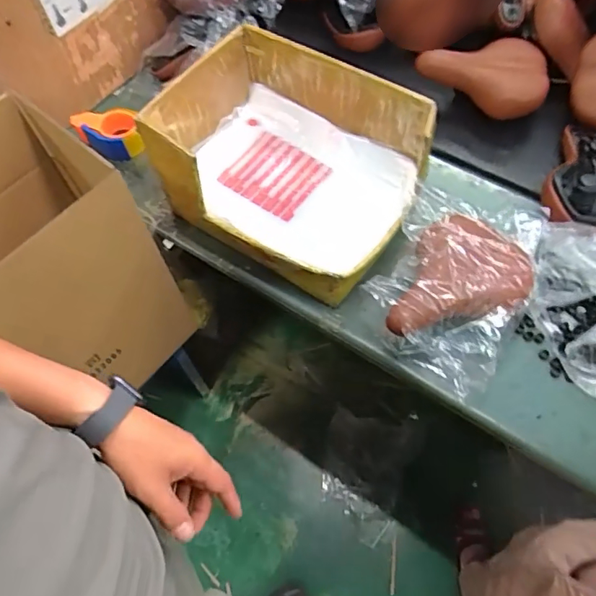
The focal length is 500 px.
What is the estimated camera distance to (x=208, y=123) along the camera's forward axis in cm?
91.9

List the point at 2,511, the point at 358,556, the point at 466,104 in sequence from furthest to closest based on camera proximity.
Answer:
the point at 358,556 → the point at 466,104 → the point at 2,511

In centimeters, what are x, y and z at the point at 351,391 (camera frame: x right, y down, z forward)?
(16.0, 27.9, 149.4)

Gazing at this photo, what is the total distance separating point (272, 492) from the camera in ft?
4.565

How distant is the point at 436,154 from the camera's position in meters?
1.003

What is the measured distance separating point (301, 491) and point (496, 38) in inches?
46.95

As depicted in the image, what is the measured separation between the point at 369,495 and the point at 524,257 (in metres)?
0.828

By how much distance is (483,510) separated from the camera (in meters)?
1.297

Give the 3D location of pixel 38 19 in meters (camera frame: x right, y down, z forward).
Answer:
(-0.473, -0.508, 0.913)

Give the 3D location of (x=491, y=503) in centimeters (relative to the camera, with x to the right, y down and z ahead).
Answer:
(49.9, 52.9, 129.0)

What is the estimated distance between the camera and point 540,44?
0.991m

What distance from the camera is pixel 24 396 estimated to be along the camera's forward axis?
407 mm

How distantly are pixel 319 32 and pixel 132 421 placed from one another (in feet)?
3.361

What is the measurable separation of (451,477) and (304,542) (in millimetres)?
426

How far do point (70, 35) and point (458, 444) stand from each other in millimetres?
1314

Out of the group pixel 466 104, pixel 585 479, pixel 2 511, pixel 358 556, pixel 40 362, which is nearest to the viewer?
pixel 2 511

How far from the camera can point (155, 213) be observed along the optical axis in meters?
0.966

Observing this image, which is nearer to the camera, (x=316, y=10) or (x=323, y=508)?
(x=316, y=10)

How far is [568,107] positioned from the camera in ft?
3.244

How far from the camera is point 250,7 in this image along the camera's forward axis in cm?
112.0

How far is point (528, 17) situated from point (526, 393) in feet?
2.486

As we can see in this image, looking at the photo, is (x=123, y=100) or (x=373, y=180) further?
(x=123, y=100)
